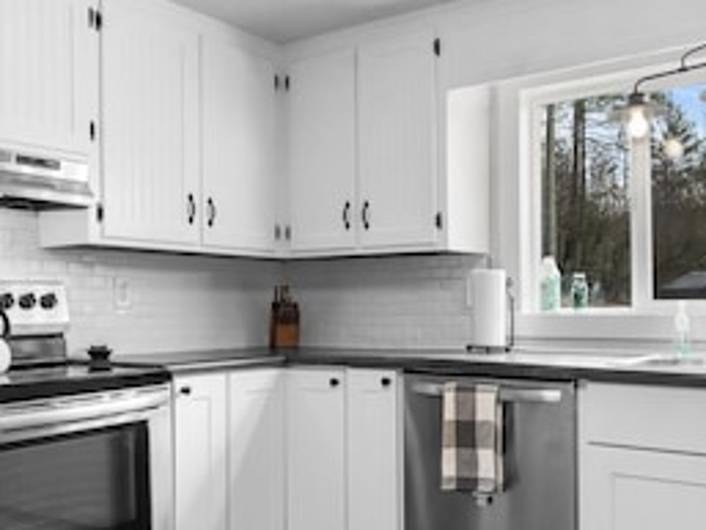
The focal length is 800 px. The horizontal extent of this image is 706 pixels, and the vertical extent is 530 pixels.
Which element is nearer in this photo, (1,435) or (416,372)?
(1,435)

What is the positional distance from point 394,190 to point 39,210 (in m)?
1.41

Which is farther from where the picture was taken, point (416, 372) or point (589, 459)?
point (416, 372)

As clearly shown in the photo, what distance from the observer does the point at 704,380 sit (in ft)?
7.20

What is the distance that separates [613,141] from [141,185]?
1.96 m

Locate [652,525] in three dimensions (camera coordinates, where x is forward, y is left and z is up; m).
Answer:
(2.30, -0.91, -0.79)

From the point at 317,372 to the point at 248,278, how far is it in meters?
0.98

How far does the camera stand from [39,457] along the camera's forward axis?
93.4 inches

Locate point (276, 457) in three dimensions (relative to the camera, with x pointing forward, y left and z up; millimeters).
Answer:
(3287, 305, -796)

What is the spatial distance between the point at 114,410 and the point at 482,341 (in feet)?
4.67

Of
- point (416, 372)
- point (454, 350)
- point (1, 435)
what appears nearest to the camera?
point (1, 435)

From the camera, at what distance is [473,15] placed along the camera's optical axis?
127 inches

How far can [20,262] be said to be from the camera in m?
3.15

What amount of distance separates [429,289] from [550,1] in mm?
1355

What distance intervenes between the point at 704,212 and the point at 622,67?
0.68 metres

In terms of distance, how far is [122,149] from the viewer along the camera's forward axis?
3177 mm

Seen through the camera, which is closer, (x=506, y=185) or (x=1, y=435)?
(x=1, y=435)

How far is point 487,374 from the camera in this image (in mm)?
2702

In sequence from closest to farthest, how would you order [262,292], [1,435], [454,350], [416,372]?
[1,435], [416,372], [454,350], [262,292]

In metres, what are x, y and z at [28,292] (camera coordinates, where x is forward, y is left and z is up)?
(3.06, 1.19, -0.11)

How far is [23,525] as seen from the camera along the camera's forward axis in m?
2.34

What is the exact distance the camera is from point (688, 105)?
3115 mm

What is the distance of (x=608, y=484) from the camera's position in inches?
94.4
